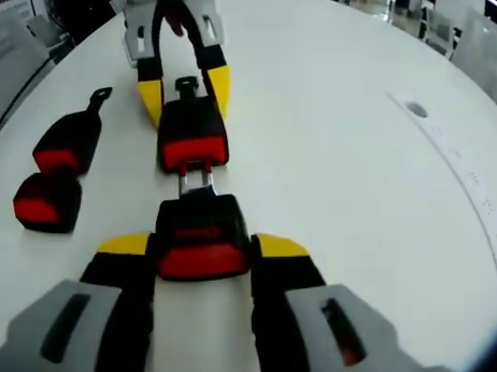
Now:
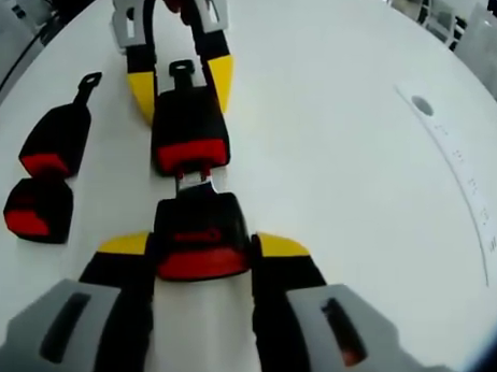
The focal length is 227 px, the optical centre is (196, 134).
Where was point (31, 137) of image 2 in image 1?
[45, 137]
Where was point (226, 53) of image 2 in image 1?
[223, 63]
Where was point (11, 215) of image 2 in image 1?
[20, 204]
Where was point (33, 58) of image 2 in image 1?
[46, 74]
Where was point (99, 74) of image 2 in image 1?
[110, 89]
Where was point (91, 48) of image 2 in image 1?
[102, 67]
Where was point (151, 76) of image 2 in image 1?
[158, 84]
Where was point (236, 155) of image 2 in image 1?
[236, 156]
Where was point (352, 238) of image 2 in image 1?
[351, 228]
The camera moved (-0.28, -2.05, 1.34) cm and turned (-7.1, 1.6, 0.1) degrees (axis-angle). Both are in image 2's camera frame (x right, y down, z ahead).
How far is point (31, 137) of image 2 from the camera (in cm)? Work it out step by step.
In image 1: (45, 137)
Lens distortion: too large to triangulate
Depth by eye ≈ 15.2 cm
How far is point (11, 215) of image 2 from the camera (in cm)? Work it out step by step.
In image 1: (20, 204)
Lens distortion: too large to triangulate
Depth by eye ≈ 10.8 cm
